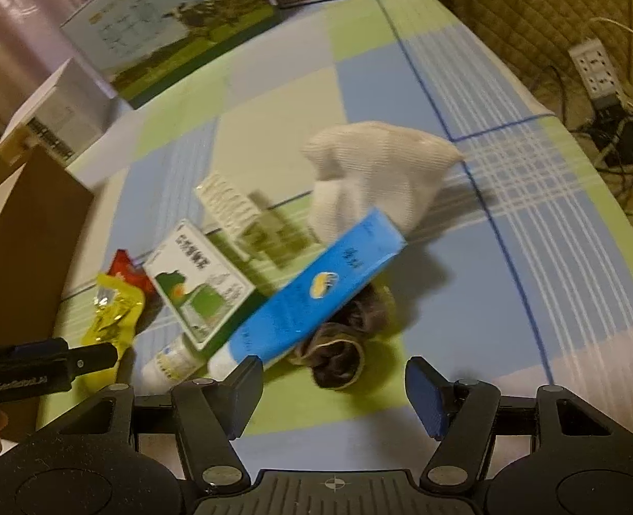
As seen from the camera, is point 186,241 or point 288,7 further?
point 288,7

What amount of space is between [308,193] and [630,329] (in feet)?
0.81

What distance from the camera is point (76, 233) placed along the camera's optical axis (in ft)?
1.38

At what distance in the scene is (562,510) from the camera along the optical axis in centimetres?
4.0

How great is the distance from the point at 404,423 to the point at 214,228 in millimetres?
221

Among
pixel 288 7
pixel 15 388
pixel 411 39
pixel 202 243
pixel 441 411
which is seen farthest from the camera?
pixel 288 7

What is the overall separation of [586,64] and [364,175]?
2.091ft

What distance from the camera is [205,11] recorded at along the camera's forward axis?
1.441ft

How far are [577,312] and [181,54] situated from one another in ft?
1.86

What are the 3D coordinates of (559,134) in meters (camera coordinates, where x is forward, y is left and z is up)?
(0.237, -0.180, 0.094)

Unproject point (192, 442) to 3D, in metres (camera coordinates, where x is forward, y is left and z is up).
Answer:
(0.067, 0.025, -0.036)

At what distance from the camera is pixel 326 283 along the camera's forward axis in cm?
20.7

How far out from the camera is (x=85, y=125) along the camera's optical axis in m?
0.52

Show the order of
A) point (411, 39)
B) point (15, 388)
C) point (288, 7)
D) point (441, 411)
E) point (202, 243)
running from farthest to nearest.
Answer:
point (288, 7), point (411, 39), point (202, 243), point (15, 388), point (441, 411)

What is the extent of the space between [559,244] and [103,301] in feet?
1.20

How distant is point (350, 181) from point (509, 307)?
11.6 cm

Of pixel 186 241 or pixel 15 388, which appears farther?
pixel 186 241

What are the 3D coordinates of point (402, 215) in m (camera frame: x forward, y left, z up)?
(0.210, -0.048, 0.024)

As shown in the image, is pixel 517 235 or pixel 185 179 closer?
pixel 517 235

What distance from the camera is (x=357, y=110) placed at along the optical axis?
1.074ft

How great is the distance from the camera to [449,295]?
21.7 centimetres

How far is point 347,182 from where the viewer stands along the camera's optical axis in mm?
210

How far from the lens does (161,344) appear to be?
0.29m
